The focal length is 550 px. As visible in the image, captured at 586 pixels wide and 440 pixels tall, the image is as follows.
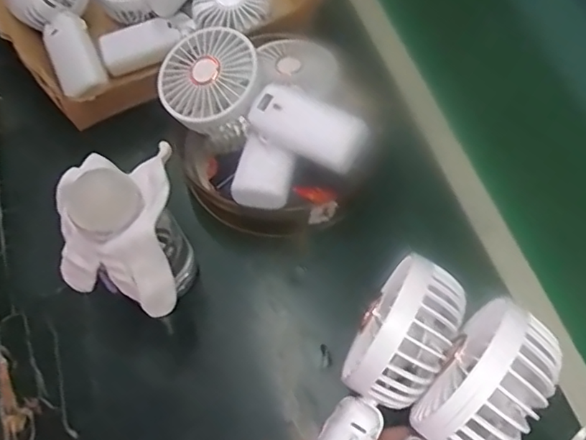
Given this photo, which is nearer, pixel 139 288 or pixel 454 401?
pixel 454 401

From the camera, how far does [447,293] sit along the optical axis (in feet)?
1.05

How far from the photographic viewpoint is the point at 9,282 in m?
0.49

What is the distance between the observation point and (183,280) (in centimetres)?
45.6

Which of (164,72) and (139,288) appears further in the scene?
(164,72)

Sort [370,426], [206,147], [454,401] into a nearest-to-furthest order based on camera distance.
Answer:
1. [454,401]
2. [370,426]
3. [206,147]

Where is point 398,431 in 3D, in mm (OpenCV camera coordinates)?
(63, 125, 334)

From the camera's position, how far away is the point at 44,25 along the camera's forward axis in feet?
1.82

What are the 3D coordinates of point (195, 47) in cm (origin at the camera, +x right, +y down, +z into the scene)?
(-8.5, -15.2, 47.7)

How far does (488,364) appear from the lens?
269 mm

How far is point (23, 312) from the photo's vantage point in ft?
1.56

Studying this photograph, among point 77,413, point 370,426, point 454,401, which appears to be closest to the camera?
point 454,401

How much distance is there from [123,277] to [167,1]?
0.33 m

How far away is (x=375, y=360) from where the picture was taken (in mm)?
300

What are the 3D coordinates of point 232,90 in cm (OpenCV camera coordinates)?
(-5.2, -11.1, 47.0)

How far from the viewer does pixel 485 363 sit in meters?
0.27

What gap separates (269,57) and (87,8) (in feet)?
0.72

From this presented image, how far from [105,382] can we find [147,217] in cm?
18.0

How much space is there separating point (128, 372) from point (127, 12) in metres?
0.36

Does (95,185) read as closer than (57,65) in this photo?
Yes

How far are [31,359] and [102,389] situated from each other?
64 mm

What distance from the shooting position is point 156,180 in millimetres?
366

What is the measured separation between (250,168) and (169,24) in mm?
214
